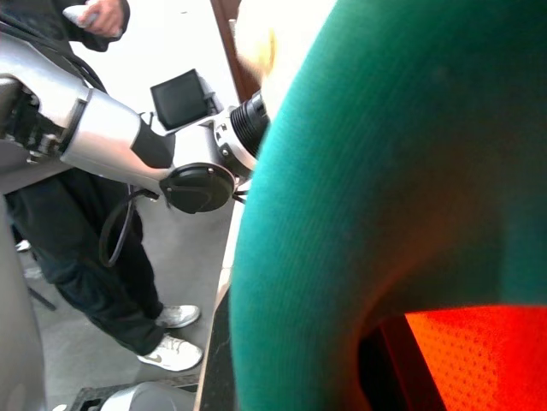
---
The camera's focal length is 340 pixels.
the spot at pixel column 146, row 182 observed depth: 30.5cm
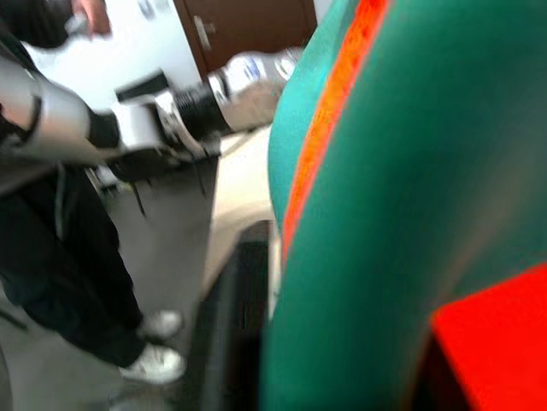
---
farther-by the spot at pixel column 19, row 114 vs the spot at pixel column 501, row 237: 20.9cm
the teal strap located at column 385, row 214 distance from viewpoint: 5.1cm
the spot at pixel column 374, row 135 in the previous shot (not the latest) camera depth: 5.0cm
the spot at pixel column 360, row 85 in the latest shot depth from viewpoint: 5.1cm
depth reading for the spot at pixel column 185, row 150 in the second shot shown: 36.4cm
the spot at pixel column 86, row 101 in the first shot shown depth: 26.2cm
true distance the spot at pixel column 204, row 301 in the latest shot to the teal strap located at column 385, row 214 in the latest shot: 3.9cm
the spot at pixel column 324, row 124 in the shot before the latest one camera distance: 4.9cm
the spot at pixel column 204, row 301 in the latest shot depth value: 6.8cm
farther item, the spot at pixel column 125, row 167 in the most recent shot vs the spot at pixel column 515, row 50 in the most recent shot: The spot at pixel column 125, row 167 in the most recent shot
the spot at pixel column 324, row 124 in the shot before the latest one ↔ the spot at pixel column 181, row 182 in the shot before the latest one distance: 27.6cm
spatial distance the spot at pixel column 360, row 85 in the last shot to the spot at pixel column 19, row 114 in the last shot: 31.4cm
